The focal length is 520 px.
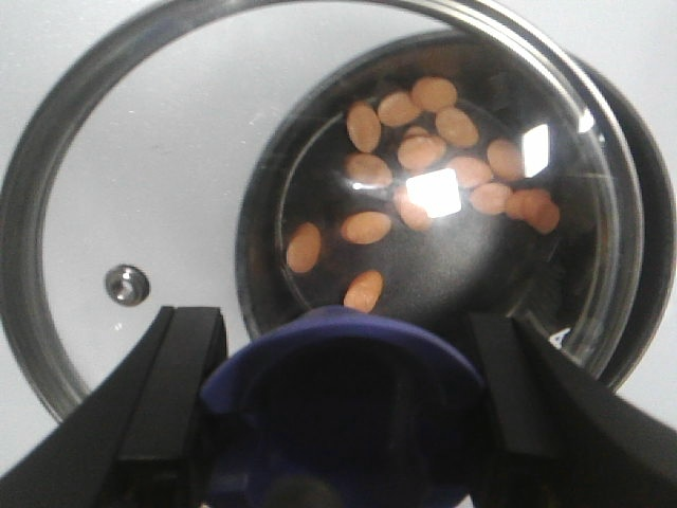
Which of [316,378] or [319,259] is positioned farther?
[319,259]

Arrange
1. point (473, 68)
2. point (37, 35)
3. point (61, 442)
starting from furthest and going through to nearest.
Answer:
point (37, 35), point (473, 68), point (61, 442)

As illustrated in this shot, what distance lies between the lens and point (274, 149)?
18.9 cm

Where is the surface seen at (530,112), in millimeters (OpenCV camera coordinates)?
(85, -52, 232)

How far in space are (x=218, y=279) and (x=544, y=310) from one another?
0.17 meters

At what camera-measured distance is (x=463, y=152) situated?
271 millimetres

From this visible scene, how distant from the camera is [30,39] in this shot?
10.18 inches

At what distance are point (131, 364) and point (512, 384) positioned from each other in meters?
0.07

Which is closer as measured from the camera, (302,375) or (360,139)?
(302,375)

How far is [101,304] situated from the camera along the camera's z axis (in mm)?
279

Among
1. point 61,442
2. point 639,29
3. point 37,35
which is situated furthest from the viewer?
point 639,29

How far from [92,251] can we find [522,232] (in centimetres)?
22.8

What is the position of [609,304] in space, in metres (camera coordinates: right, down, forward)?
(0.106, 0.029, 0.204)

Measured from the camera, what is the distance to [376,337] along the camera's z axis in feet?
0.29

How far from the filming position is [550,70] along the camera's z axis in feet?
0.58

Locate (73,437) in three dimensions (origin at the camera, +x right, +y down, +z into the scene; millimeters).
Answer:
(-37, 29, 73)

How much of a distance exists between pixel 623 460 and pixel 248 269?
14.2cm

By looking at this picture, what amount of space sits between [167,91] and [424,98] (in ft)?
0.43

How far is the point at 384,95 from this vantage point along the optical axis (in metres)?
0.26

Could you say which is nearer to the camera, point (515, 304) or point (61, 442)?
point (61, 442)

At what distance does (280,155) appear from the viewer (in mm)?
192

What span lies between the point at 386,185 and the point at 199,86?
10.9 centimetres

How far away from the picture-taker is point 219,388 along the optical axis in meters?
0.09
